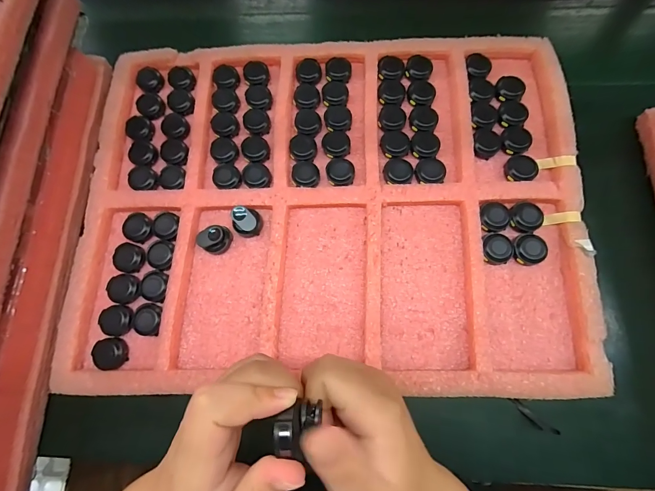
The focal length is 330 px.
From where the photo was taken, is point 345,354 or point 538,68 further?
point 538,68

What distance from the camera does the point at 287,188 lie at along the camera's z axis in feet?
1.10

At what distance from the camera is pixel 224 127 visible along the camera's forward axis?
358mm

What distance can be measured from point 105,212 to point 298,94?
0.24 metres

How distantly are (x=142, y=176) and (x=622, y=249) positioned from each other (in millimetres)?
507

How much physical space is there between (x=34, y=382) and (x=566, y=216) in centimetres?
53.0

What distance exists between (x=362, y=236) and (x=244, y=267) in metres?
0.12

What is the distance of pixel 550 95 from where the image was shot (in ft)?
1.13

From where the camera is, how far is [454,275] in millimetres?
319

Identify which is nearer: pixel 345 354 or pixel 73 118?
pixel 345 354

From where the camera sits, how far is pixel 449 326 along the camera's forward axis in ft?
1.01

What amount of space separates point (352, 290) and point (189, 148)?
23.3 centimetres

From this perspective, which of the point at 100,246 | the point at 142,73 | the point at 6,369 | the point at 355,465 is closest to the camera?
the point at 355,465

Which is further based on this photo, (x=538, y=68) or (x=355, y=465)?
(x=538, y=68)

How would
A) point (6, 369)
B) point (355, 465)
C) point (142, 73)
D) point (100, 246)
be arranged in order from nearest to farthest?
point (355, 465), point (6, 369), point (100, 246), point (142, 73)

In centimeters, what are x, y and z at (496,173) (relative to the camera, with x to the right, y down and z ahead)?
(17.7, -7.6, 34.0)

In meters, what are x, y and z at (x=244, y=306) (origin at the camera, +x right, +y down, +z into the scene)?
(-0.082, 0.061, 0.324)

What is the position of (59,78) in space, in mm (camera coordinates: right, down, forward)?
(-267, -167, 325)

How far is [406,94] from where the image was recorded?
1.180 ft

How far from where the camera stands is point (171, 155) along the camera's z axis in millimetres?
355

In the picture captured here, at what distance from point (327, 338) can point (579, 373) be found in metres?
0.22

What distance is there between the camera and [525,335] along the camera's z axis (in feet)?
0.99

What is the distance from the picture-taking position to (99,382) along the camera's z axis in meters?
0.30
